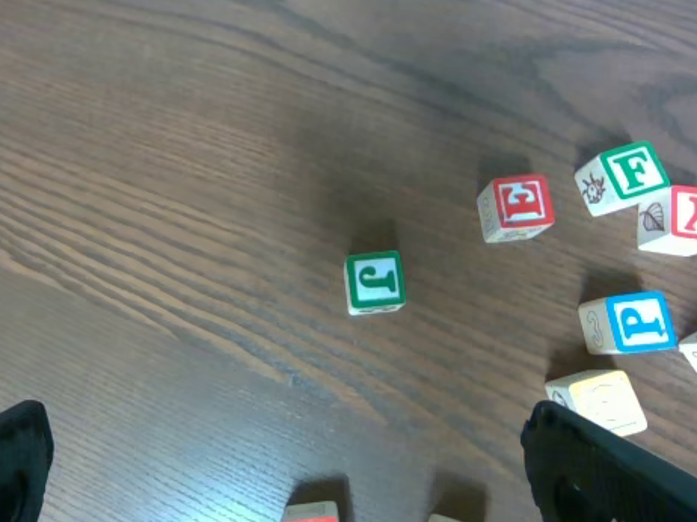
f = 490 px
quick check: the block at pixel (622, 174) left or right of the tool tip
right
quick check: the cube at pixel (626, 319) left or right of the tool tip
right
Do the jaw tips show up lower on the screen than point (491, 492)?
no
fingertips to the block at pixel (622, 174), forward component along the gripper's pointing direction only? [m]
0.194 m
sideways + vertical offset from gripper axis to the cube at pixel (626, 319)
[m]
0.181 m to the right, 0.069 m down
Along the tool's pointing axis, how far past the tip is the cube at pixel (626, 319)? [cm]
14.4 cm
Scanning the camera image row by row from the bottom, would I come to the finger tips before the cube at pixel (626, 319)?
yes
